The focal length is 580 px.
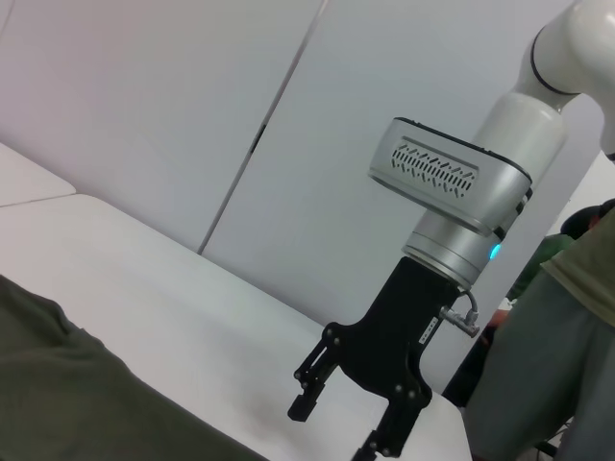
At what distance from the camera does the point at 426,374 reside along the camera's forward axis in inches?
31.17

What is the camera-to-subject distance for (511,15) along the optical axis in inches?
27.38

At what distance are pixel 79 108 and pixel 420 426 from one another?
1.979 feet

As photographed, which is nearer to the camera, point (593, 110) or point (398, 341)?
point (398, 341)

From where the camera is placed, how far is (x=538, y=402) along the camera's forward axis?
1.069 metres

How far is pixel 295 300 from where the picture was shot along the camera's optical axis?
0.804 meters

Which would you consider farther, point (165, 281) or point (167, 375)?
point (165, 281)

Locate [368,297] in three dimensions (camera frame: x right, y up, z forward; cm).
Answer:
(9.1, -8.5, 78.7)

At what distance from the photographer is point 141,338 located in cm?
53.8

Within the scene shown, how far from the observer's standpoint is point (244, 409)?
0.514 meters

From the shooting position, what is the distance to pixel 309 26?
736mm

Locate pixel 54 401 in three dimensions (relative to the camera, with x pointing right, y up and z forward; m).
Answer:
(-0.163, -0.111, 0.390)

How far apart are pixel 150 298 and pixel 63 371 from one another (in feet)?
0.672

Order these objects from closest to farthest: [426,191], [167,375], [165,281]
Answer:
[426,191] → [167,375] → [165,281]

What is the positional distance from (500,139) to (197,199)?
47.8 cm

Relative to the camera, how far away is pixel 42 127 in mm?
823

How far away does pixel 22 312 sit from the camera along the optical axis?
1.510ft

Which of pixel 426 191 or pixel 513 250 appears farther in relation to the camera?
pixel 513 250

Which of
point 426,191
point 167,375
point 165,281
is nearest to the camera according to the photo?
point 426,191

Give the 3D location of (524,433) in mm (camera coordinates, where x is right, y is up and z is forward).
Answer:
(413, -371, 1097)

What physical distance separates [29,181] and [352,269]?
0.432 meters

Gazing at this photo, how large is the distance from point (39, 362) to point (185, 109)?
450 millimetres

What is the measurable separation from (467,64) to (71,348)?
21.44 inches
